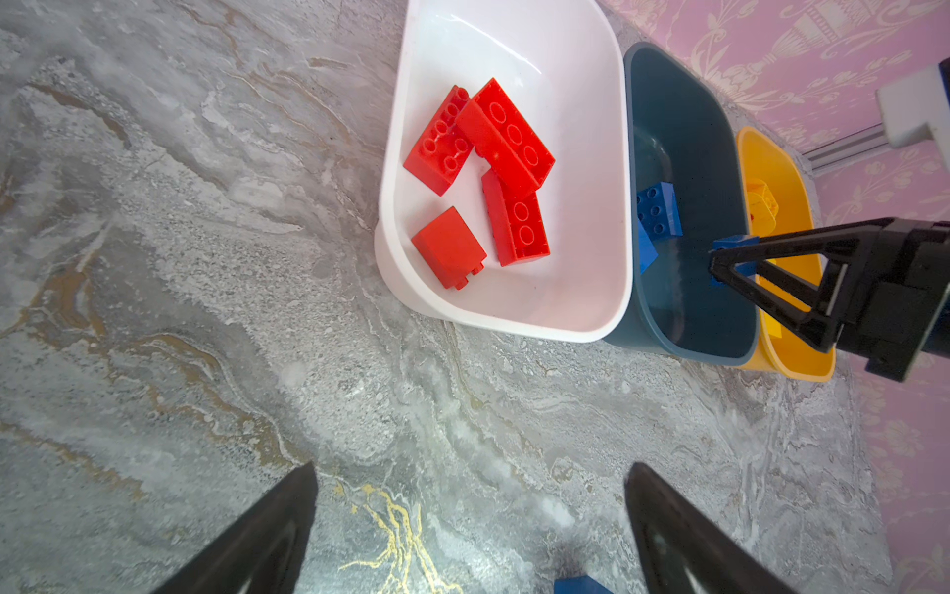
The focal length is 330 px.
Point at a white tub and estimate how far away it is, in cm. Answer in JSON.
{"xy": [539, 44], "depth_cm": 27.5}
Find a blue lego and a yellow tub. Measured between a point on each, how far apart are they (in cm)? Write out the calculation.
Blue lego: at (658, 213), depth: about 30.9 cm
Yellow tub: at (773, 357), depth: about 29.0 cm
Gap across the image: about 15.1 cm
Depth gap = 30.9 - 29.0 = 1.9 cm
Distance = sqrt(gap across the image^2 + depth gap^2) = sqrt(15.1^2 + 1.9^2) = 15.2 cm
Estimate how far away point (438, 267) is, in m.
0.209
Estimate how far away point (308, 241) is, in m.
0.188
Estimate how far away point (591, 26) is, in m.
0.256
